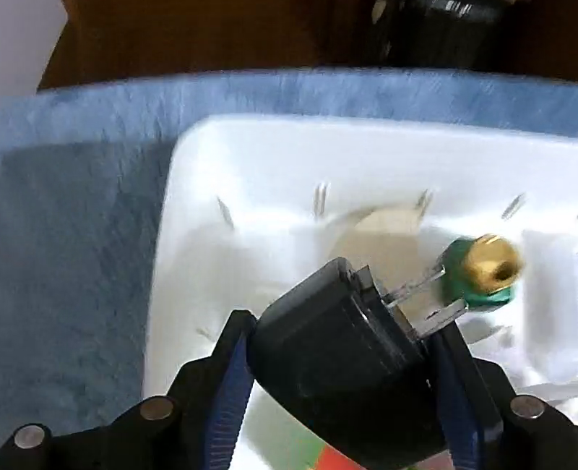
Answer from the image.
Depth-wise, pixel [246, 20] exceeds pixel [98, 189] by 92.5 cm.
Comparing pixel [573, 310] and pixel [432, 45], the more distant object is pixel [432, 45].
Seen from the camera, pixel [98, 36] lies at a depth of 117.4 cm.
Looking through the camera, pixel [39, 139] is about 27.9 cm away.
